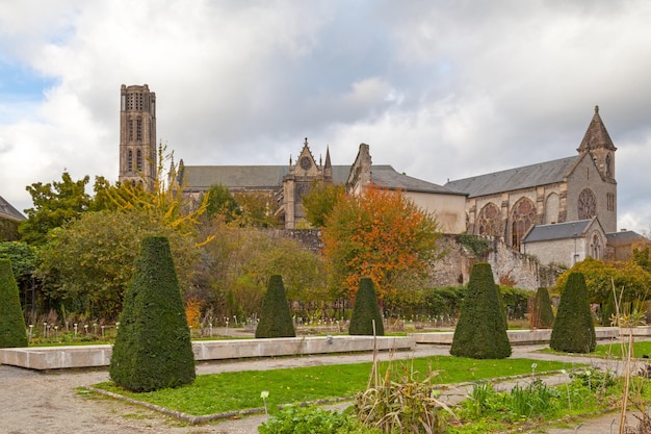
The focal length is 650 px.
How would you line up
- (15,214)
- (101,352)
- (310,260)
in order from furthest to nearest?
1. (15,214)
2. (310,260)
3. (101,352)

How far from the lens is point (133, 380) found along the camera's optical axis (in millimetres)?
9484

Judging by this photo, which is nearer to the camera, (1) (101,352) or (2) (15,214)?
(1) (101,352)

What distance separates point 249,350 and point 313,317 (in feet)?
45.2

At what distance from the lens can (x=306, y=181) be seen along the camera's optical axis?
261 feet

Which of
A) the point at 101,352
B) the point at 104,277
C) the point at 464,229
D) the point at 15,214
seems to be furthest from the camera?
the point at 464,229

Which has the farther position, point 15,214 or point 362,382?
point 15,214

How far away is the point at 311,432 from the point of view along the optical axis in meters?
6.03

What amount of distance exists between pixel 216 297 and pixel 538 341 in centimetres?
1352

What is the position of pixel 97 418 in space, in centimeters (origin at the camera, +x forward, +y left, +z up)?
(800, 282, -249)

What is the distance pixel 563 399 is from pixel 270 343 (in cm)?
778

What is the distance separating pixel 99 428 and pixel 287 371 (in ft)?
17.5

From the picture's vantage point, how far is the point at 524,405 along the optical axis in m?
8.09

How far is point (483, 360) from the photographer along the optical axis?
14680 millimetres

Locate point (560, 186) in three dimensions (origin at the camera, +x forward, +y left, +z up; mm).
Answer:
(63250, -22938, 2950)

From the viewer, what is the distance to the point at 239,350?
14703 mm

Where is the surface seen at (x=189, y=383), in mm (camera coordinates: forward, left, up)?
(9992, 2097, -2571)

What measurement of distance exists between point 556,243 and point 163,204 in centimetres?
3966

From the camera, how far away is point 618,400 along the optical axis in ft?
30.0

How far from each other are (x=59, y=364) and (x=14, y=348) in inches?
87.3

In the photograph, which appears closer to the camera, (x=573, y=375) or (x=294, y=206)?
(x=573, y=375)

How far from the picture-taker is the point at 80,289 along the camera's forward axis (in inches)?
865

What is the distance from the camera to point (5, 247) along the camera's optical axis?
78.1 feet
